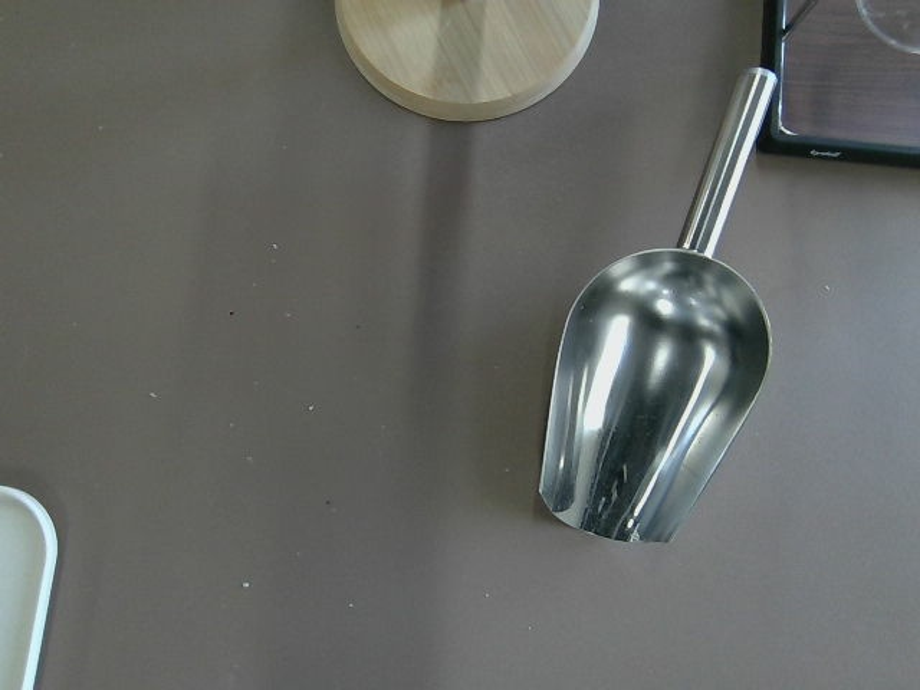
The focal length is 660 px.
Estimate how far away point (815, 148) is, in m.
0.36
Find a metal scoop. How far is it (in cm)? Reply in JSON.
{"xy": [663, 360], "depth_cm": 33.4}
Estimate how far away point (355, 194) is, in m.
0.37
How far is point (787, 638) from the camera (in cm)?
33.6
